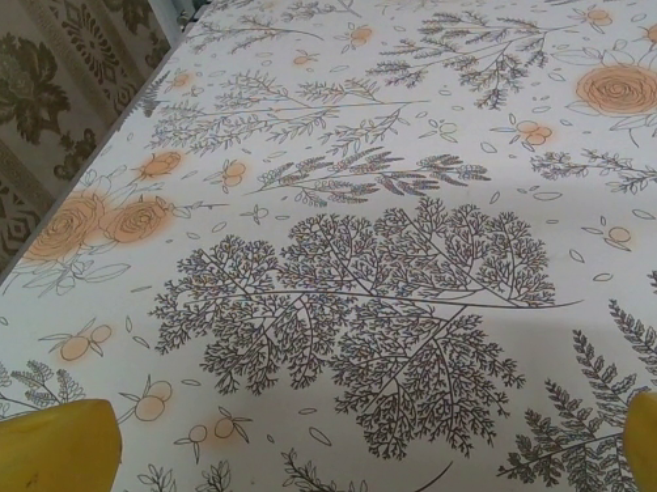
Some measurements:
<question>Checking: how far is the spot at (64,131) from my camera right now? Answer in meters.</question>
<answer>That's 0.365 m.</answer>
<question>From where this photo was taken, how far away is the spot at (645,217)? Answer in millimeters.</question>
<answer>It's roughly 187 mm from the lens.</answer>
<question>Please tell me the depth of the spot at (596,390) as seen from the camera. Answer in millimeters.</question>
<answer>Around 153 mm.</answer>
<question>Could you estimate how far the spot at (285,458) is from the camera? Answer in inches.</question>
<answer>Approximately 6.4 in.</answer>
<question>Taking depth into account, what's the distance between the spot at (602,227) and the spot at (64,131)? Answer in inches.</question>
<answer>It comes to 13.7 in.</answer>
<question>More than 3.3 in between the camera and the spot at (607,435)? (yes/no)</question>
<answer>yes</answer>
